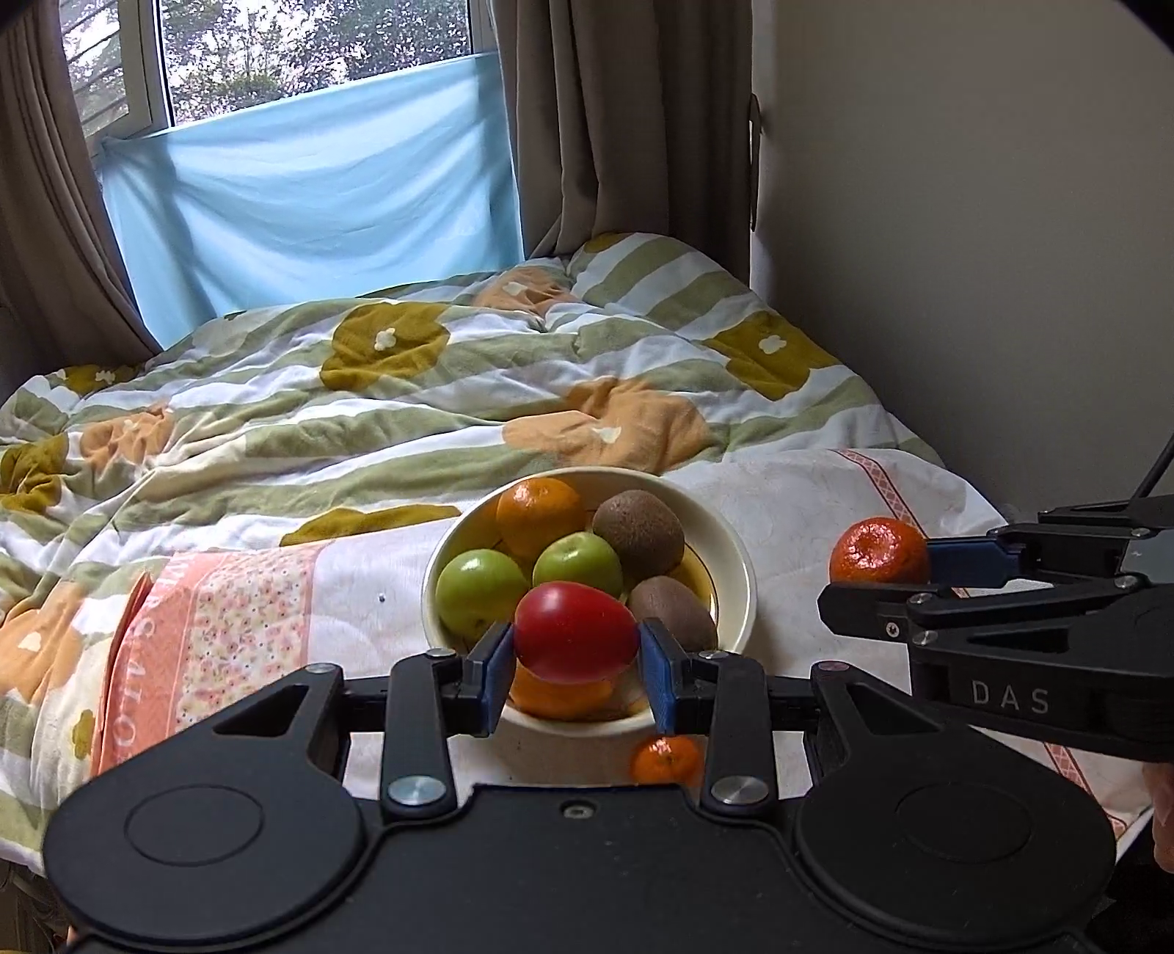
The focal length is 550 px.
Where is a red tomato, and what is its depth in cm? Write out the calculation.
Position in the image: (572, 634)
Endpoints: (575, 583), (575, 682)
Apparent size = 682 - 583 = 99 px
Physical size ≈ 2.7 cm
Depth = focal length * physical size / apparent size = 550 * 2.7 / 99 = 15.0 cm
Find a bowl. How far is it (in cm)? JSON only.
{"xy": [715, 568], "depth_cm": 35.1}
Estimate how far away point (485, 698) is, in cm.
10.4
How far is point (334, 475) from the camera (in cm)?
74.7
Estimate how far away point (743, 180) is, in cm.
119.7
